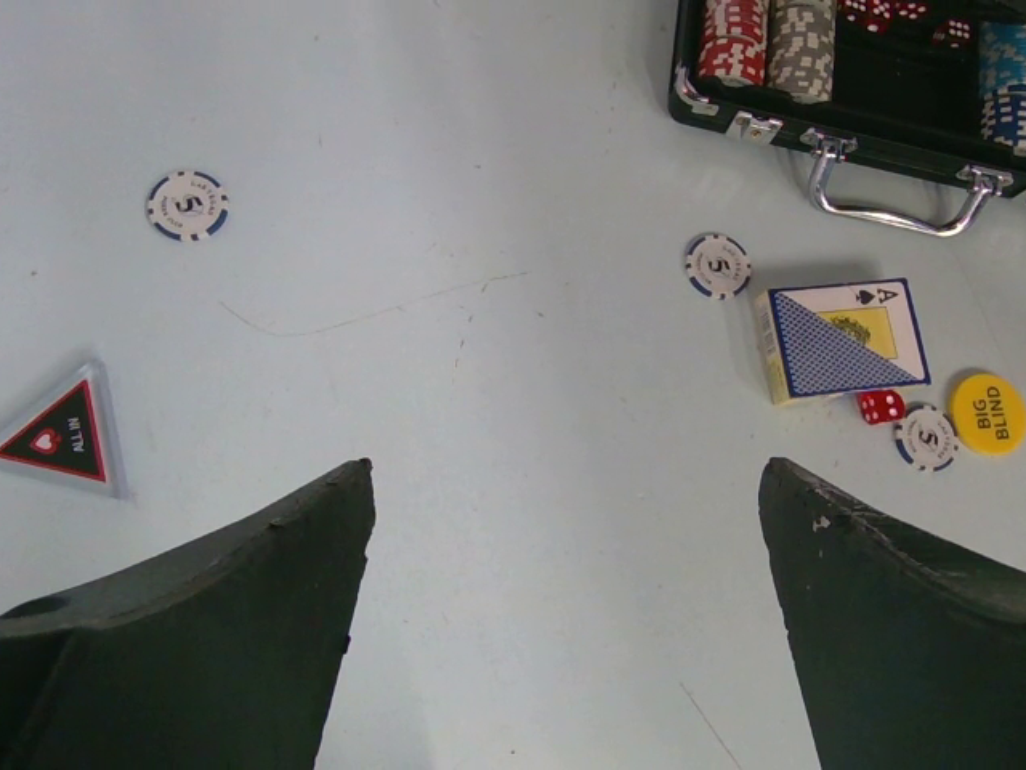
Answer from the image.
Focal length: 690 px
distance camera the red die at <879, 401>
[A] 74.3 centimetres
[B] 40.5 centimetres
[B] 40.5 centimetres
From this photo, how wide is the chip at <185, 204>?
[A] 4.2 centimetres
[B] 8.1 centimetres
[A] 4.2 centimetres
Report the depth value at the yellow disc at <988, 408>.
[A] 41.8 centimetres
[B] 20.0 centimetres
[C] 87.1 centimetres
[A] 41.8 centimetres
